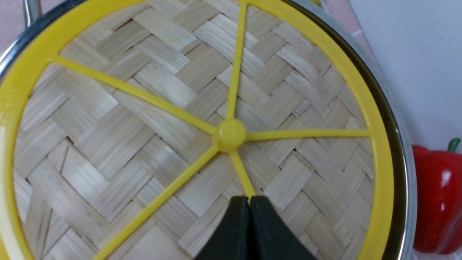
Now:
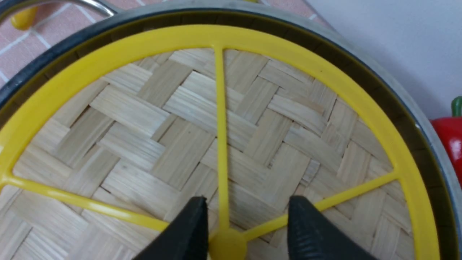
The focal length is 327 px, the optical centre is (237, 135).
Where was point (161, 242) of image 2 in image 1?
on the gripper
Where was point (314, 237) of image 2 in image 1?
on the gripper
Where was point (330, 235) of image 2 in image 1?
on the gripper
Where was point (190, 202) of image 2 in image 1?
on the gripper
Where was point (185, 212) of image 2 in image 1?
on the gripper
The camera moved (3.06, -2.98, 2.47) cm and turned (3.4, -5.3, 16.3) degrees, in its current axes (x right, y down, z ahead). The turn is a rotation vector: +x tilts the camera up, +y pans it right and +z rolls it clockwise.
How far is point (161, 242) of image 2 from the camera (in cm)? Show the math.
Same point in image 1: it moves with the camera, so can't triangulate
Depth ~ 8.5 cm
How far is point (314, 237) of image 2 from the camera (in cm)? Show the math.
Same point in image 1: it moves with the camera, so can't triangulate
Depth ~ 8.9 cm
